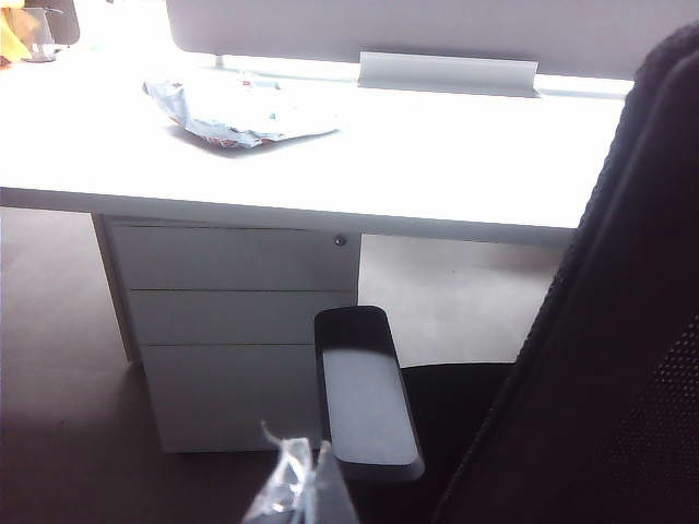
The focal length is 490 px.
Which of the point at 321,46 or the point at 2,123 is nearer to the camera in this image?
the point at 2,123

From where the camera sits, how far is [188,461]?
113.5 centimetres

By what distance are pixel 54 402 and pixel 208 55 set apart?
3.063 feet

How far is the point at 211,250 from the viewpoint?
0.855m

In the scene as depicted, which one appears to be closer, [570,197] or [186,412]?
[570,197]

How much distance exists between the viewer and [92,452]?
1.138m

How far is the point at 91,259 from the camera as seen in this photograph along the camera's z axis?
5.932 ft

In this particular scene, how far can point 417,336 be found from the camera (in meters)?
1.516

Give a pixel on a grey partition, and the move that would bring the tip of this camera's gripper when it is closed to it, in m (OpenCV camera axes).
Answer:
(437, 26), offset (0.173, -0.533, 0.946)

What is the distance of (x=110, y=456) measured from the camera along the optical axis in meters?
1.130

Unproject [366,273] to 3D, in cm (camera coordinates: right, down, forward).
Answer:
(2.8, 3.7, 180.0)

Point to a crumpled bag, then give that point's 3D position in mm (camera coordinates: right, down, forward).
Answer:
(235, 109), at (-174, -217, 701)

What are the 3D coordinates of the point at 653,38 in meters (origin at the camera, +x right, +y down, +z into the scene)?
(0.616, -0.470, 1.038)

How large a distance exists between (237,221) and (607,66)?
929 millimetres

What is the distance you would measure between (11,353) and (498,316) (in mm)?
1448

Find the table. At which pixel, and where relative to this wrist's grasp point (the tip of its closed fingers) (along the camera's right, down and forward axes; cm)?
(415,164), offset (8.4, -16.9, 56.1)

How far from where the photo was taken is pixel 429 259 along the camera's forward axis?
6.229 ft

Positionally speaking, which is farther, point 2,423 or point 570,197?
point 2,423

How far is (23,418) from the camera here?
1206 millimetres

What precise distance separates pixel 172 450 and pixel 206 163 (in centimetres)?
78.8
